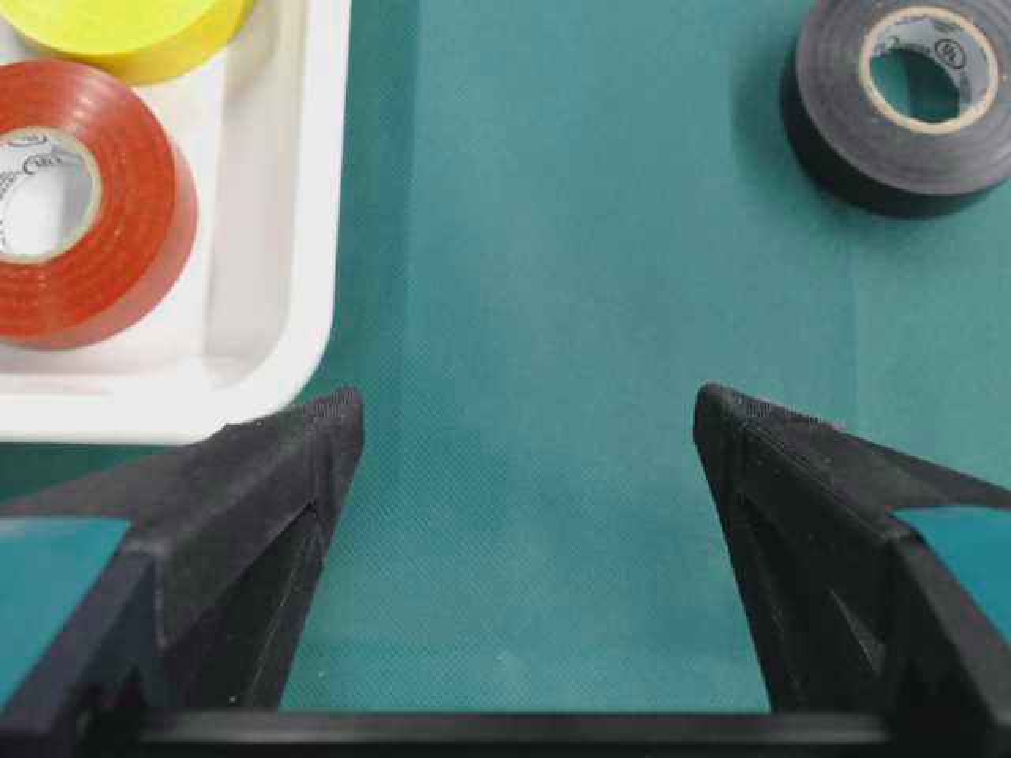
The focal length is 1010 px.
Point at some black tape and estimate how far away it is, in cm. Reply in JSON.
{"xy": [886, 165], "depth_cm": 26.0}
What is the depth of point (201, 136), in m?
0.280
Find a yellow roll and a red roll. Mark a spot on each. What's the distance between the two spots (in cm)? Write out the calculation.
Yellow roll: at (146, 40), depth ~ 26.6 cm
Red roll: at (79, 292), depth ~ 25.3 cm
Gap across the image ~ 6.9 cm
Depth gap = 26.6 - 25.3 = 1.3 cm
Total distance = sqrt(gap across the image**2 + depth gap**2) = sqrt(6.9**2 + 1.3**2) = 7.0 cm
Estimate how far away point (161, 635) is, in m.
0.093
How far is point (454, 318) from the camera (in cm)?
27.0
